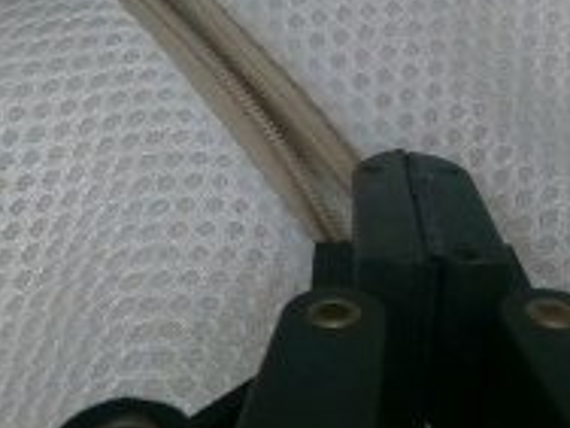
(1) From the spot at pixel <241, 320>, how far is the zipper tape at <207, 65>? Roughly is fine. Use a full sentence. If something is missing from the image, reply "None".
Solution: The zipper tape at <207, 65> lies at a distance from the spot at pixel <241, 320> of about 4 centimeters.
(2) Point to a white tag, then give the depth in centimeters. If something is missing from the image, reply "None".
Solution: None
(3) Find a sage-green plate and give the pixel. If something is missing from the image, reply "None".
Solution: None
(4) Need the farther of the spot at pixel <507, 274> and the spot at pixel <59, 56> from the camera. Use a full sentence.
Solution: Comparing the spot at pixel <59, 56> and the spot at pixel <507, 274>, the more distant object is the spot at pixel <59, 56>.
